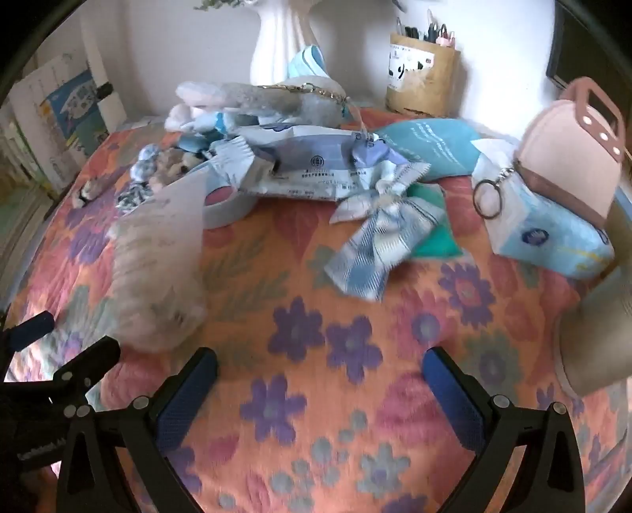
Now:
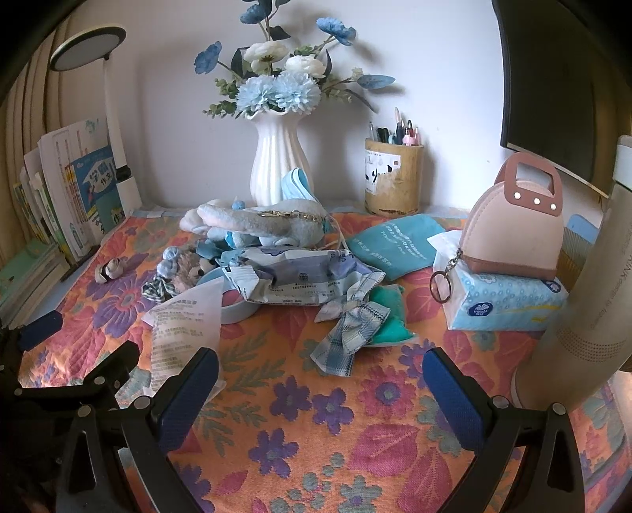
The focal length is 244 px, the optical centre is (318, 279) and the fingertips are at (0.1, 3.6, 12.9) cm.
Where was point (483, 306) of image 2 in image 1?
[540, 233]
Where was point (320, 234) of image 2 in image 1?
[339, 118]
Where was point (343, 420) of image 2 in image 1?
[368, 363]
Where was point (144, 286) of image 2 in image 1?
[119, 198]
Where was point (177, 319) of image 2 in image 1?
[142, 225]
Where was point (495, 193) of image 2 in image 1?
[560, 108]
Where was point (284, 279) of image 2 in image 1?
[290, 163]
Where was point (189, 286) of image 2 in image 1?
[166, 185]
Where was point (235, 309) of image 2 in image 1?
[224, 208]
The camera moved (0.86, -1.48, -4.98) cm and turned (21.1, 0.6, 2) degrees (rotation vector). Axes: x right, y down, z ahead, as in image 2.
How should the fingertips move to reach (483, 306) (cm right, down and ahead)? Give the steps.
Match in image 1: (540, 233)
Lens distortion: too large to triangulate
Depth by eye ≈ 16.2 cm
Right of the camera ≈ 13.2 cm
Down from the camera ≈ 2.1 cm
From the fingertips = (right, down, depth) - fingertips = (13.2, 2.1, 16.2) - (0.1, 3.6, 12.9) = (13.1, -1.5, 3.3) cm
Would the fingertips close on that exact spot? no
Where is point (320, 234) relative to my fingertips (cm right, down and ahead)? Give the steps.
Match in image 1: (339, 118)
Lens distortion: too large to triangulate
Depth by eye ≈ 23.4 cm
Right of the camera = (x - centre x) × depth / focal length = (320 - 318) × 23.4 / 244 = 0.2 cm
Down from the camera = (y - centre y) × depth / focal length = (234 - 279) × 23.4 / 244 = -4.3 cm
From the fingertips = (right, down, depth) - fingertips = (0.2, -4.3, 23.4) - (0.1, 3.6, 12.9) = (0.1, -7.9, 10.5) cm
Would the fingertips close on that exact spot? no
